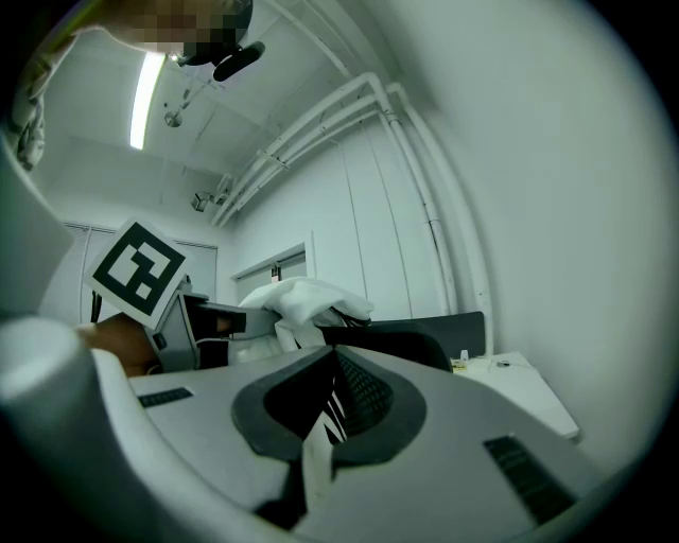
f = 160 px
### Would you say the spot at (237,197) or the spot at (288,245) is farther from the camera?
Of the spot at (237,197) and the spot at (288,245), the one farther from the camera is the spot at (237,197).

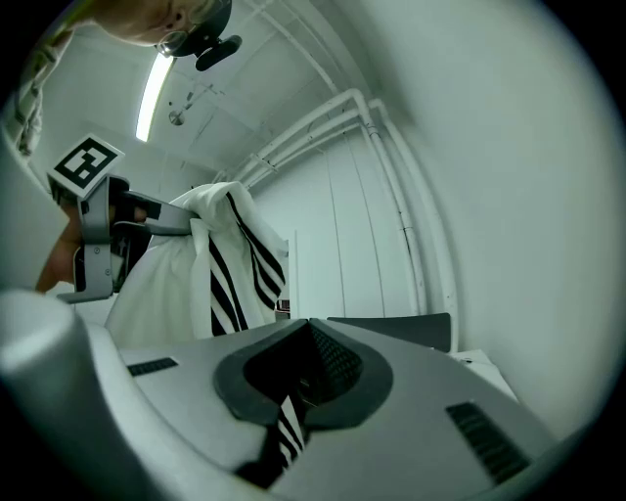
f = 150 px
### Would you say the spot at (251,148) or the spot at (335,172) is farther from the camera?
Of the spot at (251,148) and the spot at (335,172), the one farther from the camera is the spot at (251,148).

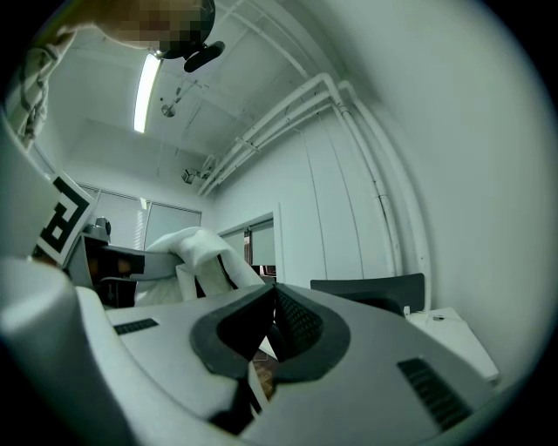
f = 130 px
### Would you say the spot at (170,175) or the spot at (272,216) is farther from the camera?
Of the spot at (170,175) and the spot at (272,216), the one farther from the camera is the spot at (170,175).

